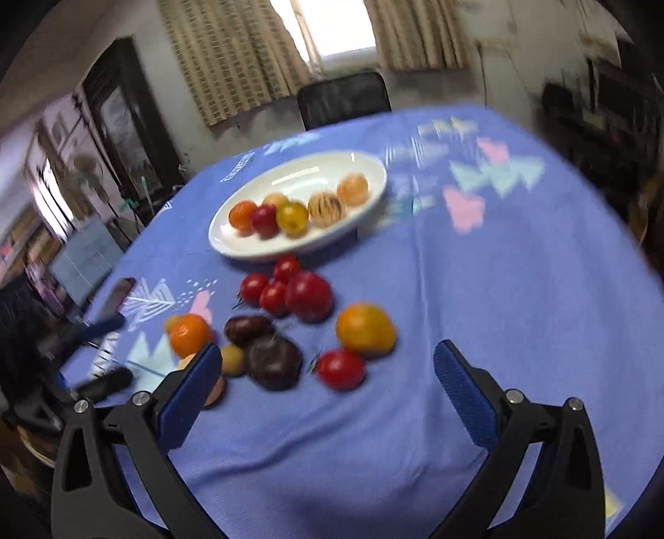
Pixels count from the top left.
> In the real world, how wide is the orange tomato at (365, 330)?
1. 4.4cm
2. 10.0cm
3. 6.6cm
1
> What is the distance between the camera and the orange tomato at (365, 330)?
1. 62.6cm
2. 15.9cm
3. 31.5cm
2
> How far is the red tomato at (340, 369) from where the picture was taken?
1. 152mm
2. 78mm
1
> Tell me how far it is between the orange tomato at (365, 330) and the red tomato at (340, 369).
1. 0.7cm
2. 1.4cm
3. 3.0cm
3
